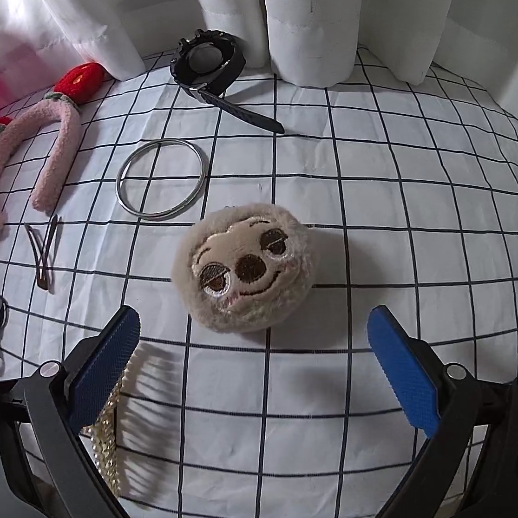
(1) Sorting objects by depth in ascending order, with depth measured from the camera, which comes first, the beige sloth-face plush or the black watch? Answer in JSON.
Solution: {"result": "the beige sloth-face plush"}
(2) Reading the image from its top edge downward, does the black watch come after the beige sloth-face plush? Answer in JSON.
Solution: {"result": "no"}
